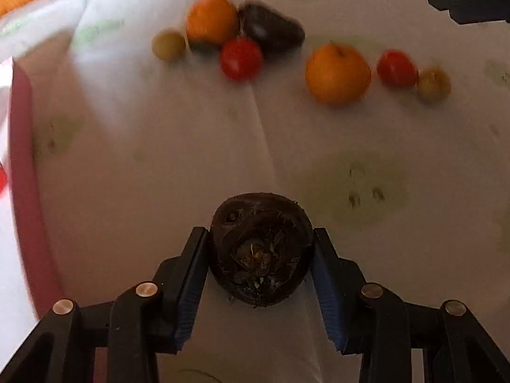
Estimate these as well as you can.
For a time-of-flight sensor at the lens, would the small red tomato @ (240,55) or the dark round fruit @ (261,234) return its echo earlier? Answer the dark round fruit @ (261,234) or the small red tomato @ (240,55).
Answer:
the dark round fruit
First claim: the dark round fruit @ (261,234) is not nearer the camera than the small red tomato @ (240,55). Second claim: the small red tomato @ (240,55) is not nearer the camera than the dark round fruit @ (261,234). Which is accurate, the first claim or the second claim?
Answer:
the second claim
